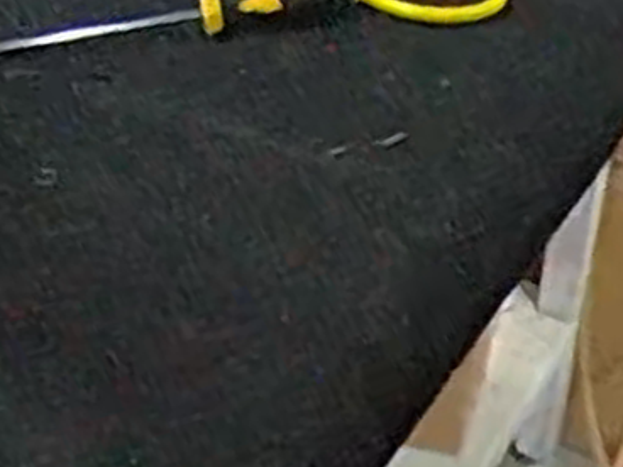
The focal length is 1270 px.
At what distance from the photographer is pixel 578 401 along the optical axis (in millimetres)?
1495

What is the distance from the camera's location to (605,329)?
4.699 ft

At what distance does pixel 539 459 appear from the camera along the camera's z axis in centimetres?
151.8

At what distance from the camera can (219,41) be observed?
82.0 cm

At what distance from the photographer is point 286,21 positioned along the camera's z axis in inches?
32.72

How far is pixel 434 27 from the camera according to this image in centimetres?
84.8

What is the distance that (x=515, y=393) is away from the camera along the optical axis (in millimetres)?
1275
